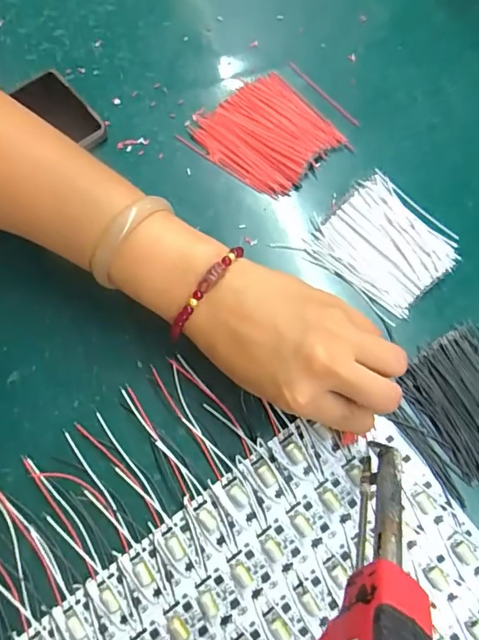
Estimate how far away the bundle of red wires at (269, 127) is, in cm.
37.9
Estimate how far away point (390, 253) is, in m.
0.343
